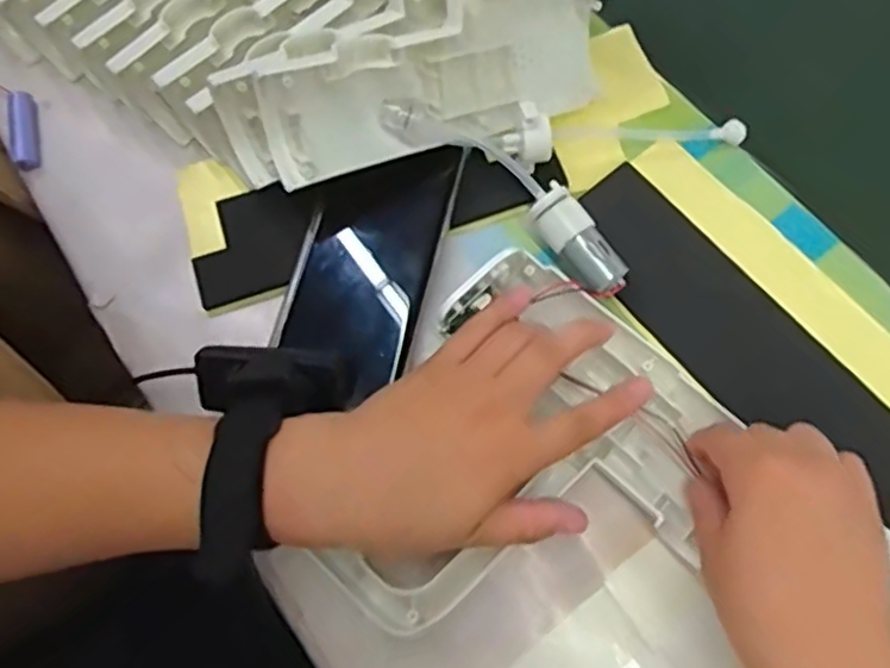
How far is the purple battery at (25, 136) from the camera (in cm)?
46.2
